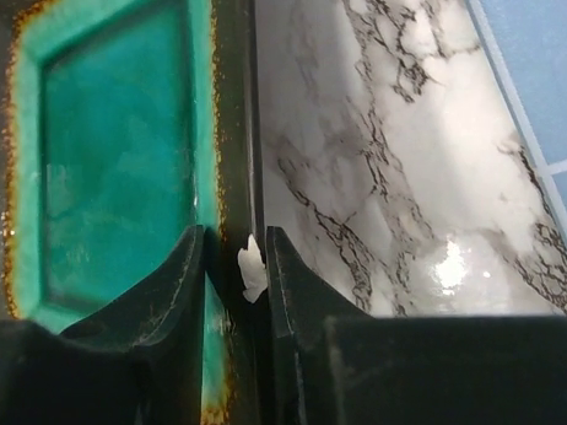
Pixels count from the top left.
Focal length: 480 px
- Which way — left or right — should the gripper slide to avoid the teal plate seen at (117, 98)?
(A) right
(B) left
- (A)
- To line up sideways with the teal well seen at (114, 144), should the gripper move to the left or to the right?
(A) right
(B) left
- (B)
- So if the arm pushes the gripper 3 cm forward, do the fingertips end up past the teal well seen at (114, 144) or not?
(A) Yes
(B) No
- (B)
